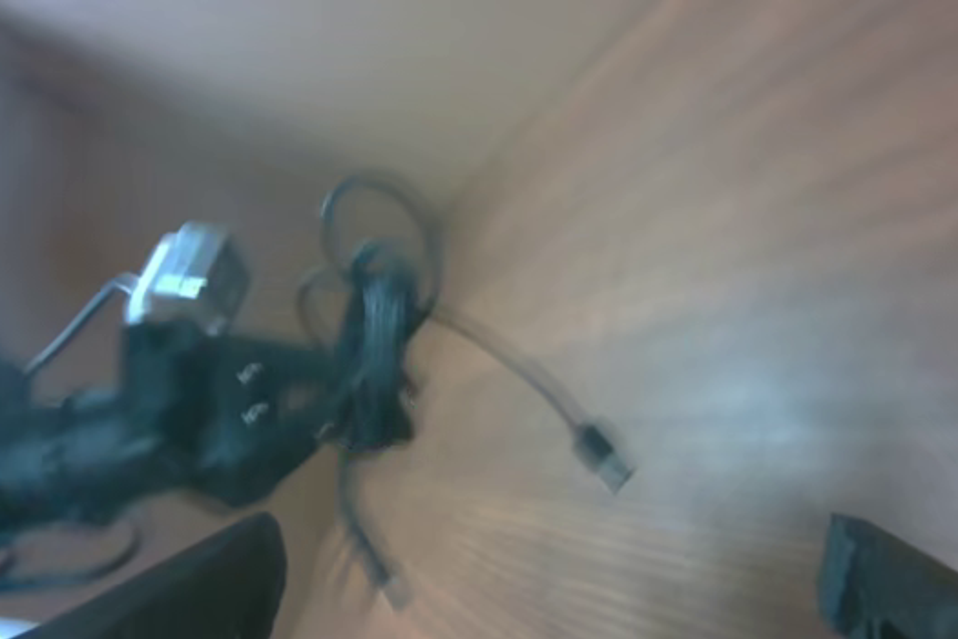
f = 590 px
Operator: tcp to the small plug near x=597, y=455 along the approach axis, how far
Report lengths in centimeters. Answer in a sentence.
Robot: I'd say 26.0 cm.
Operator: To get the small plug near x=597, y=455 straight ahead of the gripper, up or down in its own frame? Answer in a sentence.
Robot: You'd move down.
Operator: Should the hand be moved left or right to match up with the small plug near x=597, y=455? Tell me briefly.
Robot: Right, as far as I can tell.
